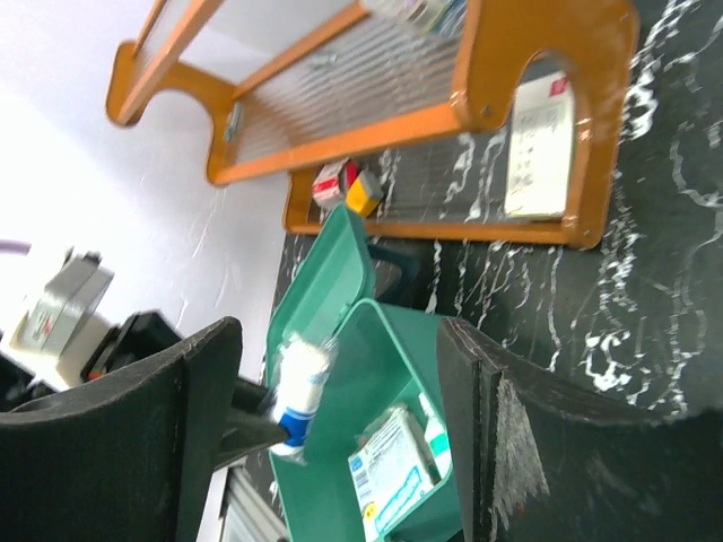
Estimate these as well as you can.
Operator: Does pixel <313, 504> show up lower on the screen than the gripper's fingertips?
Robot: yes
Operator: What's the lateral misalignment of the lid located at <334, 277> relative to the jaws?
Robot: 18 mm left
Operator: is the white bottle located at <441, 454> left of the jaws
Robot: no
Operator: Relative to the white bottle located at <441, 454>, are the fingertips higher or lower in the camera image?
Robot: higher
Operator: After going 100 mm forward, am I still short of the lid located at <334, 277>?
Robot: yes
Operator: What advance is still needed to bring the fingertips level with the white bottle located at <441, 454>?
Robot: 37 mm
